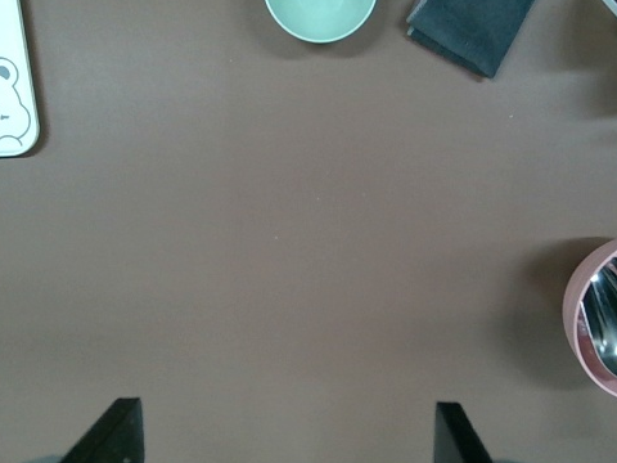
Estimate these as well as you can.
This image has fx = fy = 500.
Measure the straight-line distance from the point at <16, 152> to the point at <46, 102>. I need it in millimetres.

Roughly 70 millimetres.

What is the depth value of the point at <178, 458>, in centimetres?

Roughly 66.4 centimetres.

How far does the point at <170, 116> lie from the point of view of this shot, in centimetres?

Roughly 58.8 centimetres.

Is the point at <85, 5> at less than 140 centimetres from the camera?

Yes.

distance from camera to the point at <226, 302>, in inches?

Roughly 24.6 inches.

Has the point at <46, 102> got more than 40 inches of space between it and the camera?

No.

